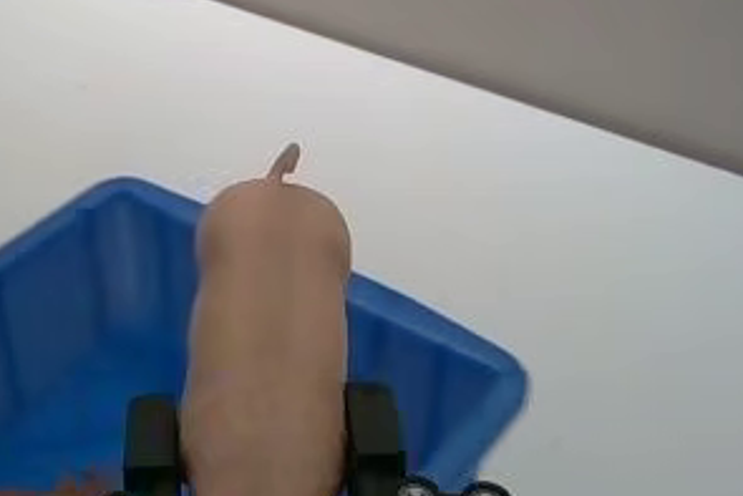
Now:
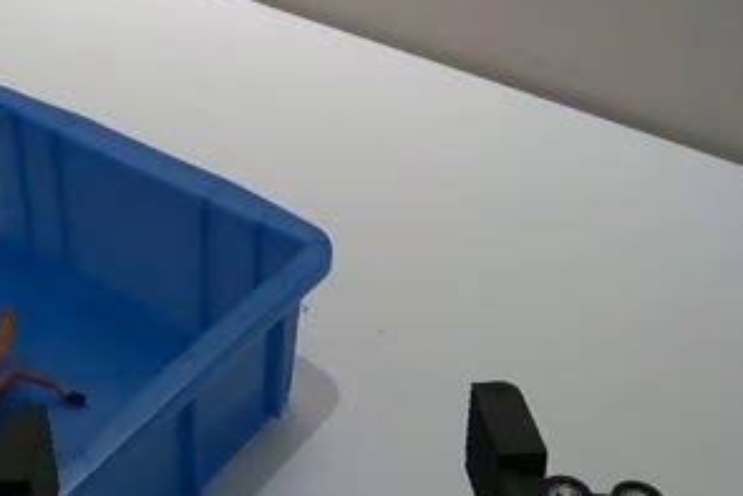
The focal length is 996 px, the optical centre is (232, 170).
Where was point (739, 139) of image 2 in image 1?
out of view
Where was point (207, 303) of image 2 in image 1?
hidden
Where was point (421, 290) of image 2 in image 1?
[595, 394]
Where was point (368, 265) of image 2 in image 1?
[533, 364]
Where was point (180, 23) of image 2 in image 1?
[297, 80]
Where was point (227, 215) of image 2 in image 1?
[405, 336]
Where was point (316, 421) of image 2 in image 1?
out of view
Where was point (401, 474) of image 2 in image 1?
out of view
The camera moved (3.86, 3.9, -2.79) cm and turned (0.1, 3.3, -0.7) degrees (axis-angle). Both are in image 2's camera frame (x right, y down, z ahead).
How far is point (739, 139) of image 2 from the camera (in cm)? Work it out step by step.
Same point in image 1: out of view, so can't triangulate
Depth ≈ 51.1 cm
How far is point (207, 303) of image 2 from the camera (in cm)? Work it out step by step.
Same point in image 1: hidden, so can't triangulate
Depth ≈ 38.1 cm
